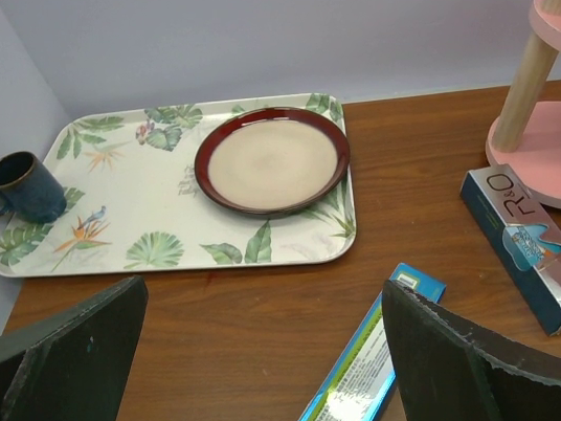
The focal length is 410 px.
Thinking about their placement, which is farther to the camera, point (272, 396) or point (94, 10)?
point (94, 10)

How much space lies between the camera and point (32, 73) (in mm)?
620

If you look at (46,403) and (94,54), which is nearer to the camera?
(46,403)

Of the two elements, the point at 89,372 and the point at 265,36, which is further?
the point at 265,36

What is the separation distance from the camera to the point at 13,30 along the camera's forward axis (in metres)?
0.583

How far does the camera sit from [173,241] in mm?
494

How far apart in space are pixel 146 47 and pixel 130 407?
0.487 meters

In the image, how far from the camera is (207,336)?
415mm

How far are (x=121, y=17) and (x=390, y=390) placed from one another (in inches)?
22.74

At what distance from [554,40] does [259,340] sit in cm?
38.5

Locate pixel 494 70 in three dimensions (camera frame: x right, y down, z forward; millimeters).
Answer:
(331, -216, 629)

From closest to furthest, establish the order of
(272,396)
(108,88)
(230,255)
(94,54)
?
1. (272,396)
2. (230,255)
3. (94,54)
4. (108,88)

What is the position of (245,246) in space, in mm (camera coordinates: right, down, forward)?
(-41, 42, 475)

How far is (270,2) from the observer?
0.557m

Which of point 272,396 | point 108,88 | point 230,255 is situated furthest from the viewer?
point 108,88

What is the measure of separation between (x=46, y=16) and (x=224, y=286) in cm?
45.8

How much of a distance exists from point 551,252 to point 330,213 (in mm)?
230

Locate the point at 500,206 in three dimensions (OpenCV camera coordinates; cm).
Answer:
(23.1, -0.4, 42.3)

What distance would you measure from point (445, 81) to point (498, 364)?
0.649 metres

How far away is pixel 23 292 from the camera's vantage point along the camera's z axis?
48.1 centimetres

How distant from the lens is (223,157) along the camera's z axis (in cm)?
56.2

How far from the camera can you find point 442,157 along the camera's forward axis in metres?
0.534

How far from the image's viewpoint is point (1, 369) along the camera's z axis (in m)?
0.072
